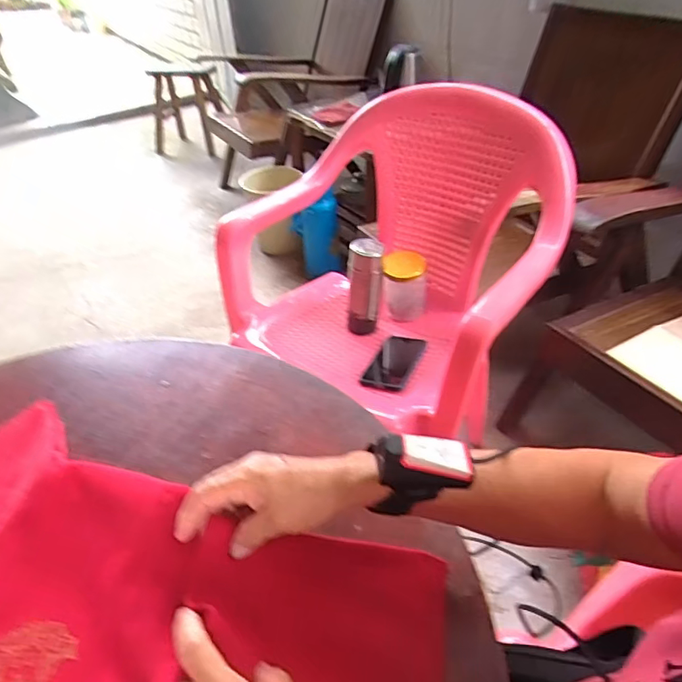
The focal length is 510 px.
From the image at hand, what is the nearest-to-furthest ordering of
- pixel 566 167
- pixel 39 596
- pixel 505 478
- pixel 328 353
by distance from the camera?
pixel 505 478 → pixel 39 596 → pixel 566 167 → pixel 328 353

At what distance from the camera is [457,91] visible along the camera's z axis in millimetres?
873

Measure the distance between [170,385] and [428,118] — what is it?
0.659m

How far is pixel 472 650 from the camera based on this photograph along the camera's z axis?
41.1 cm

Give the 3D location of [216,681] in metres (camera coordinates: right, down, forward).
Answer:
(-0.075, 0.204, 0.304)

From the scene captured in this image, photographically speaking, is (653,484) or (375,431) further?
(375,431)

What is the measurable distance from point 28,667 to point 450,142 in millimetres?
917

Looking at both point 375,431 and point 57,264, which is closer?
point 375,431

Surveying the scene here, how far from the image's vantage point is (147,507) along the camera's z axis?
459mm

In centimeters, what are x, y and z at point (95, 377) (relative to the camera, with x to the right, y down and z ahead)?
(-31.8, 4.7, 65.5)

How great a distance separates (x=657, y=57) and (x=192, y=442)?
115.0cm

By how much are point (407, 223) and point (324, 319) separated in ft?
0.836

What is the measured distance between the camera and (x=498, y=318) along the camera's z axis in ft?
2.206

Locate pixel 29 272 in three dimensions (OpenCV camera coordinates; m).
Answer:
(-1.052, -0.230, 1.709)

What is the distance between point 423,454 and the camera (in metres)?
0.359

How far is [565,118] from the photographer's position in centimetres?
112.4

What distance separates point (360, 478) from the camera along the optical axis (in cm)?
38.9

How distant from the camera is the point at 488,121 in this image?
2.792 ft

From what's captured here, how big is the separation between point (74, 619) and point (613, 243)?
3.462 feet

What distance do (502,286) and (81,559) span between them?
595 millimetres

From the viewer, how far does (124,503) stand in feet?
1.519

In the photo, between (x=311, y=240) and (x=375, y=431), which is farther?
(x=311, y=240)

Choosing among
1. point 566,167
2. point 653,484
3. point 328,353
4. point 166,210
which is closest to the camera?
point 653,484
